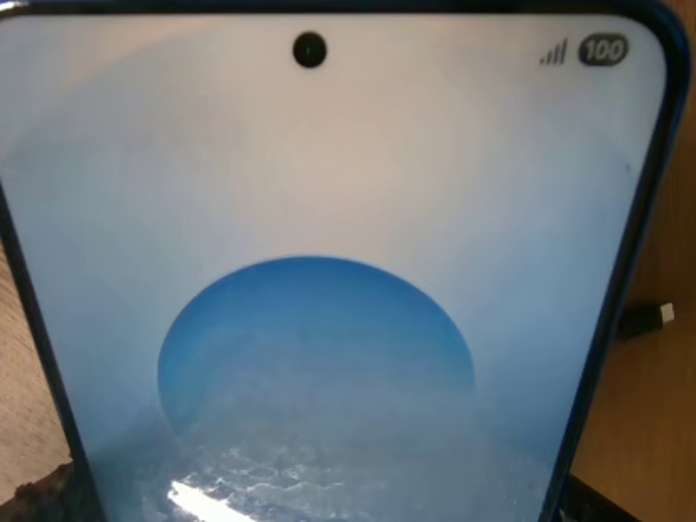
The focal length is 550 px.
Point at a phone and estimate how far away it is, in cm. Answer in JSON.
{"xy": [321, 187], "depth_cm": 6.1}
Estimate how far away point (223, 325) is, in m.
0.07
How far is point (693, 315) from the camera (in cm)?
24.7
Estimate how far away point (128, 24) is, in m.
0.05
